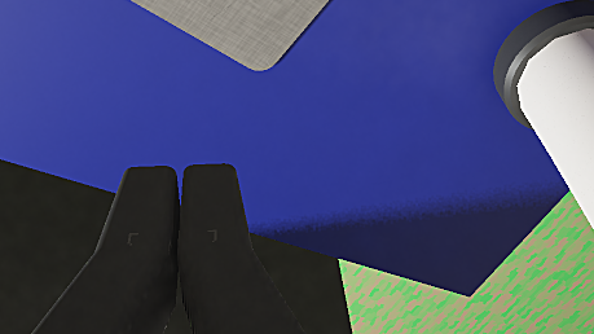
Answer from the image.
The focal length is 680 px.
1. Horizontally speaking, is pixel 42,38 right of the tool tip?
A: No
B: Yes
A
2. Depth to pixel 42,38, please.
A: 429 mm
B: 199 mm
A
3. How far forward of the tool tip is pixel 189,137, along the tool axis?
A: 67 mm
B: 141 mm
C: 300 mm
C
